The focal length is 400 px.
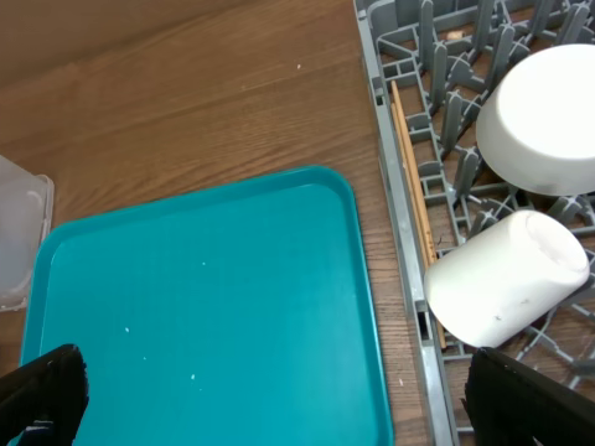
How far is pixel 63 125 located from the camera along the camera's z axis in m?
0.589

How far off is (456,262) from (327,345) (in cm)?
14.9

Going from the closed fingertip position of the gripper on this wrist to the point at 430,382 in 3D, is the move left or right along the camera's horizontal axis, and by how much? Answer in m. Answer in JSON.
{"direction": "right", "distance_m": 0.088}

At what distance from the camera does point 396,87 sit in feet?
1.427

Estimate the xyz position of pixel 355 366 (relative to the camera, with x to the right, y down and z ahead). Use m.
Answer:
(0.051, 0.128, 0.364)

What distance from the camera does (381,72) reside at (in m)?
0.347

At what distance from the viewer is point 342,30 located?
1.634 ft

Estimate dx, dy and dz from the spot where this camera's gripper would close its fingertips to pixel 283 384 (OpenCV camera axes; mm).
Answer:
(-8, 116, 280)

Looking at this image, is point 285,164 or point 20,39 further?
point 20,39

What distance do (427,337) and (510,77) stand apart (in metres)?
0.208

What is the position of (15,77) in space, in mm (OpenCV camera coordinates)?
(-492, -255, 668)

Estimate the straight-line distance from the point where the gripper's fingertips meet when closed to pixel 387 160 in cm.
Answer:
24.4

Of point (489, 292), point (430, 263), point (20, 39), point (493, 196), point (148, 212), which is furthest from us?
point (20, 39)

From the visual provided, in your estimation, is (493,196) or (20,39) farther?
(20,39)

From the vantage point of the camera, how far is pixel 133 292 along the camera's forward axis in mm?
453

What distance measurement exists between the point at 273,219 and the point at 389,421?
0.220 m

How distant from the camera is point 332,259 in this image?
1.320ft

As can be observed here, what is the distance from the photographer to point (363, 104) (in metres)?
0.455

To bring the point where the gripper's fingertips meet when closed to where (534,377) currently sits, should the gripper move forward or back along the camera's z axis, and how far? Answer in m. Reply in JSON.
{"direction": "back", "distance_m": 0.017}

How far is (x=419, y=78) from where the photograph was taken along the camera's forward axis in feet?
1.397

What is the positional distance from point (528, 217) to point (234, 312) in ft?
0.904

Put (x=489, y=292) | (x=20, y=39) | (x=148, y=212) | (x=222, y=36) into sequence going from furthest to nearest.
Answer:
(x=20, y=39) → (x=222, y=36) → (x=148, y=212) → (x=489, y=292)

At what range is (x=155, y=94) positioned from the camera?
0.555 metres

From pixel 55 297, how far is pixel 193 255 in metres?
0.196

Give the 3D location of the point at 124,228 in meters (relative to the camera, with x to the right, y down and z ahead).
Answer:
(-0.214, 0.007, 0.487)

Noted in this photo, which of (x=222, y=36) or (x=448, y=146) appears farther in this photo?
(x=222, y=36)

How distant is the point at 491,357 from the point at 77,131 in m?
0.633
